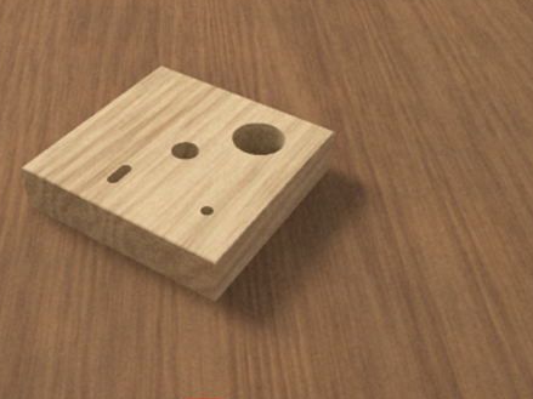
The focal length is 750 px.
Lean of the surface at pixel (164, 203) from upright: 90°
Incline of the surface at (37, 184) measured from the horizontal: 90°
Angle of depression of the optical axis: 42°
